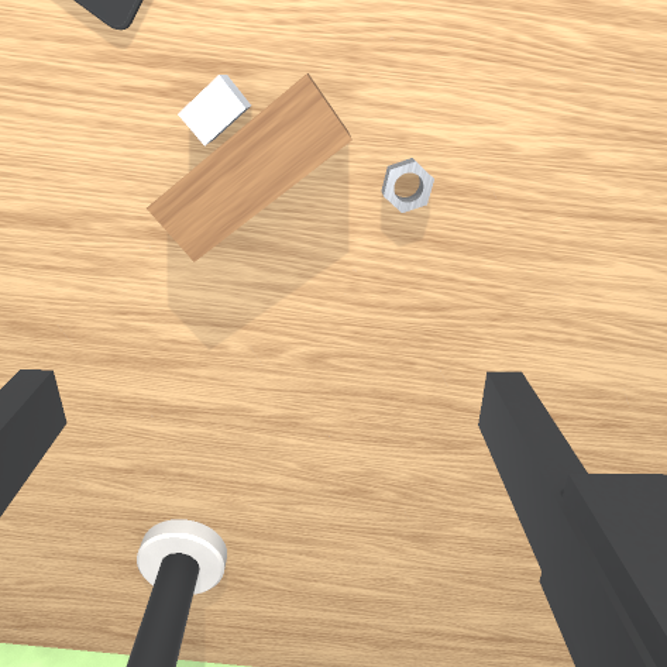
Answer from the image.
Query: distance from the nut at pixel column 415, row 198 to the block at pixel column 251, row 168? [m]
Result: 0.121
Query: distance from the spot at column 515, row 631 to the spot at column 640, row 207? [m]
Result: 0.483
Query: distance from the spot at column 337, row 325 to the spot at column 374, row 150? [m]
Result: 0.142
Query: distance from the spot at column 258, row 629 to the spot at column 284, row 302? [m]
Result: 0.413
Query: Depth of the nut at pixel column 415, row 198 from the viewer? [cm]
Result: 37.6
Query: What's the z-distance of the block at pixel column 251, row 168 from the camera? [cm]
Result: 32.8
